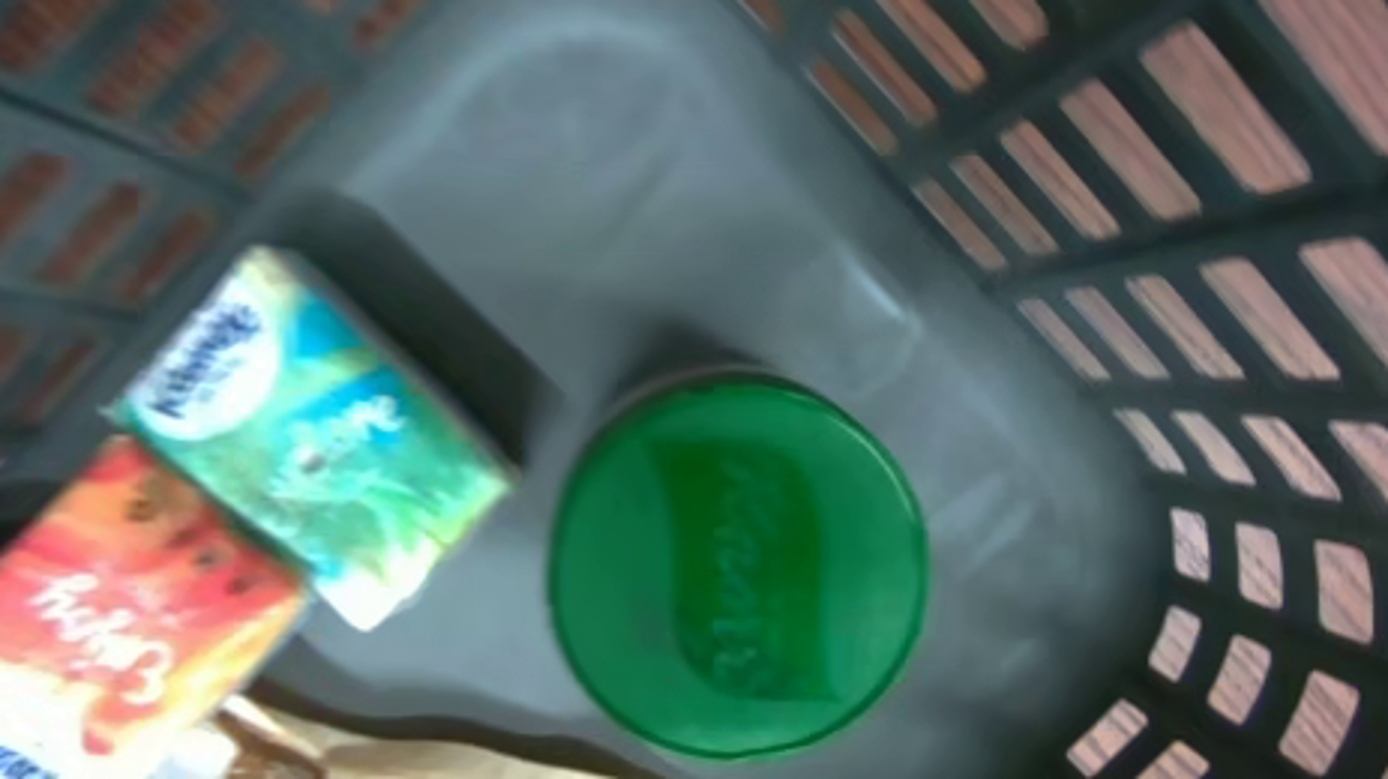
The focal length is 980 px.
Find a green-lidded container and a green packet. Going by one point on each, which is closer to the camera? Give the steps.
Green-lidded container: pixel (735, 573), depth ≈ 16.2 cm
Green packet: pixel (277, 402), depth ≈ 20.6 cm
Depths: 16.2 < 20.6
Closer to the camera: green-lidded container
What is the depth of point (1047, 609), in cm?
25.5
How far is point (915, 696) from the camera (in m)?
0.26
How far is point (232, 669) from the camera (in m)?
0.20
